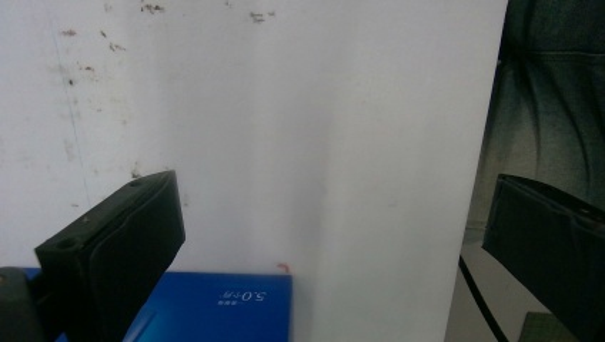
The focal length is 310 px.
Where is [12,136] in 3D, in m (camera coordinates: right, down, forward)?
(-0.211, -0.026, 0.223)

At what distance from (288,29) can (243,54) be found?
0.035 meters

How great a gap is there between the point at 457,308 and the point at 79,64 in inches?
49.69

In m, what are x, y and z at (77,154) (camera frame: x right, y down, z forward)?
(-0.166, -0.012, 0.227)

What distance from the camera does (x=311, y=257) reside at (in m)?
0.253

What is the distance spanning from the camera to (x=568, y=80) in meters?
0.328

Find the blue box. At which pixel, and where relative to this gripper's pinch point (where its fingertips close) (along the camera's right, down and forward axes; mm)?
[214,305], offset (-72, 87, 103)

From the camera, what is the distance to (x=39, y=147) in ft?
0.740

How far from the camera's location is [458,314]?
1102 mm

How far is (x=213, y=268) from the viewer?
0.837 ft

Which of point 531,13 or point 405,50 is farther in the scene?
point 531,13

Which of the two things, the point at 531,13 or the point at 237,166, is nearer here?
the point at 237,166

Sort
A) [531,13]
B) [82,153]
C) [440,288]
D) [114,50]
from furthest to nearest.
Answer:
[531,13]
[440,288]
[82,153]
[114,50]

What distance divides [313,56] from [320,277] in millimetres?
173

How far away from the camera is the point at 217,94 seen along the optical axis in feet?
0.705

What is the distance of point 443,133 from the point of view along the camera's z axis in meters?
0.223

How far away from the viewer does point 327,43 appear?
205 mm

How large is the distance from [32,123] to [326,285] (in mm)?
254
